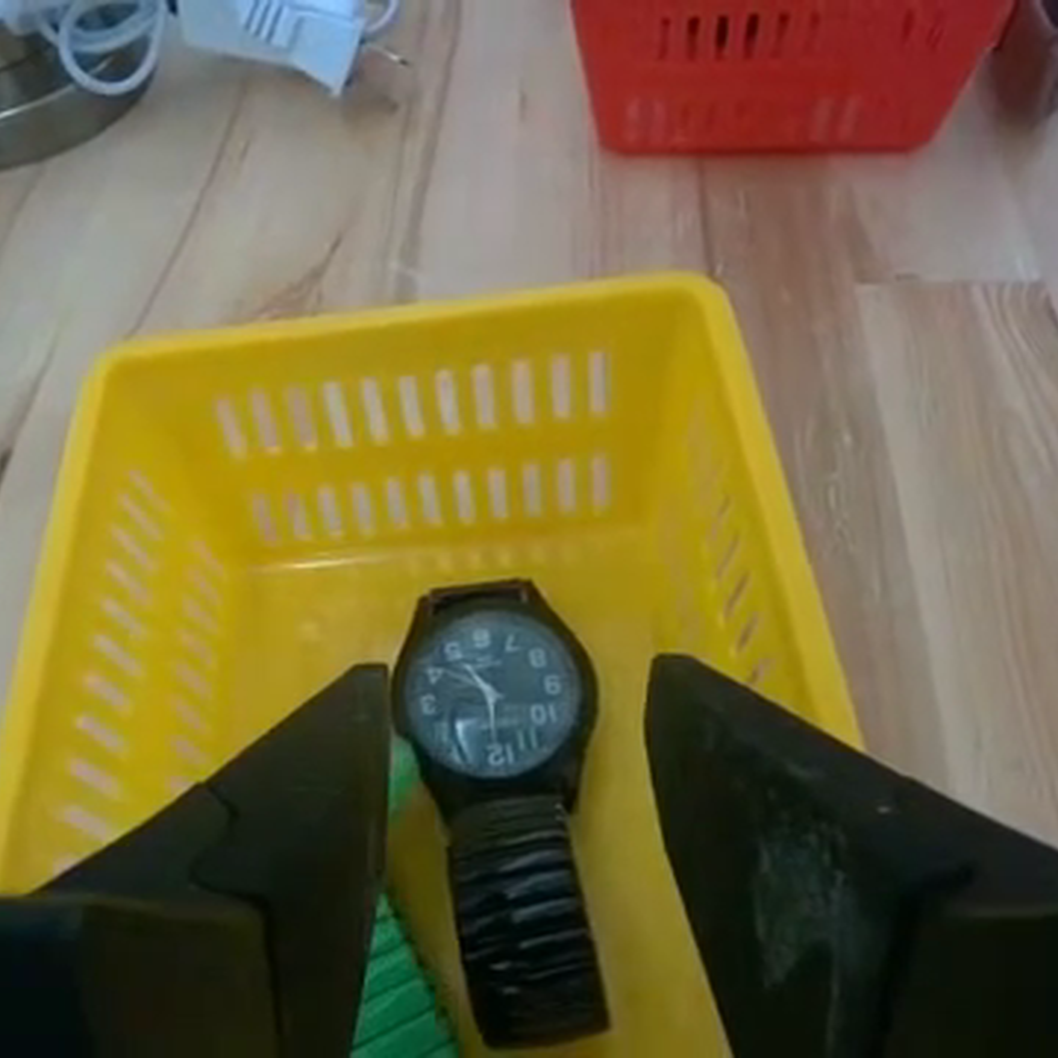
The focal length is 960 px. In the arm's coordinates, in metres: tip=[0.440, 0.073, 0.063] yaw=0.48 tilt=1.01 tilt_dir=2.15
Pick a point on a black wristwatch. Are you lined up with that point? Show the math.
Black wristwatch: at (495, 771)
Going straight down, the gripper lands at: (556, 846)
Offset right in the picture ≈ -0.009 m
Offset up in the picture ≈ 0.015 m
Picture right, in the arm's axes = (cos(yaw), sin(yaw)) = (cos(0.48), sin(0.48)) = (0.887, 0.462)
Picture up, in the arm's axes = (-sin(yaw), cos(yaw)) = (-0.462, 0.887)
Move = offset right · picture right + offset up · picture up = -0.009 · (0.887, 0.462) + 0.015 · (-0.462, 0.887) = (-0.015, 0.009) m
New position = tip + move = (0.440, 0.073) + (-0.015, 0.009) = (0.425, 0.082) m
Distance to move = √((-0.015)² + 0.009²) = 0.017 m
Lined up (within 0.02 m)? 0.017 < 0.02, so yes
